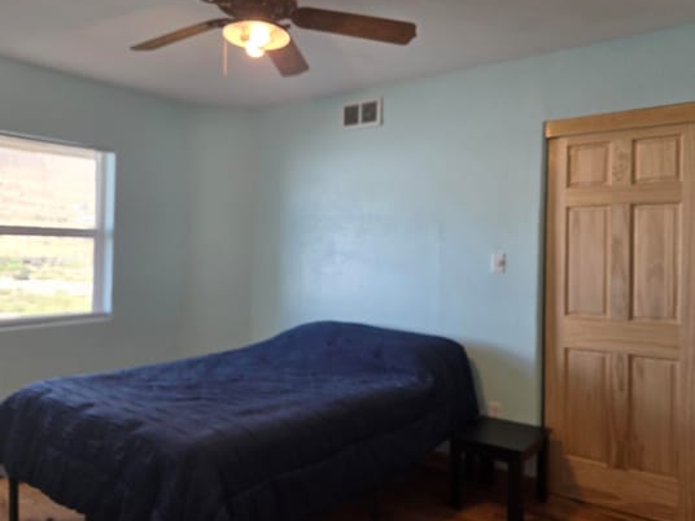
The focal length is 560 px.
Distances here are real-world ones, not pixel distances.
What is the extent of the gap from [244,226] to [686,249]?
10.0ft

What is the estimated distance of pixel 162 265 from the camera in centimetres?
426

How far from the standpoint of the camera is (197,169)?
4440 millimetres

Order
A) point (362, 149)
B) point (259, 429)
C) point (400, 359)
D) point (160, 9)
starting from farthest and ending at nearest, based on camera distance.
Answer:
point (362, 149)
point (400, 359)
point (160, 9)
point (259, 429)

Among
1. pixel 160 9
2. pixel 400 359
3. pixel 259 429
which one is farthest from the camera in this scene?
pixel 400 359

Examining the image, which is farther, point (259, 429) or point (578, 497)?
point (578, 497)

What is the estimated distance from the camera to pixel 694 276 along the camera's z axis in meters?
2.70

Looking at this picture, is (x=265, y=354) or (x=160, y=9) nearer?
(x=160, y=9)

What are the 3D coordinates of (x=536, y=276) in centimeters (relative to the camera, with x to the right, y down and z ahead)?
(106, 9, 313)

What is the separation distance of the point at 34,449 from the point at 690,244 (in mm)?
3112

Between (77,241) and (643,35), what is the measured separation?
367 centimetres

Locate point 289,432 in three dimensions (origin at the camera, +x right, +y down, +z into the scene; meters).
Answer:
(-0.23, 0.67, 2.22)

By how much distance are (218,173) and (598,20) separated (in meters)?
2.90

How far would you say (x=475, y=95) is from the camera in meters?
3.37

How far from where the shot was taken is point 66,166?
151 inches

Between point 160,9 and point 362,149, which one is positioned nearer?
point 160,9

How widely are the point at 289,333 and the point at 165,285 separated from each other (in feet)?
3.79

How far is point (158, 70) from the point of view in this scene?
3530 mm

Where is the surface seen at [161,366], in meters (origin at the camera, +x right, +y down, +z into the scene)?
(-1.01, 0.57, 3.08)

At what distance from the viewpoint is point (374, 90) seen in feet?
12.4

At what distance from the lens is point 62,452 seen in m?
2.25

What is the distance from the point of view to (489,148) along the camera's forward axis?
3.31m

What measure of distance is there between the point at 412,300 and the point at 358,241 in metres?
0.58
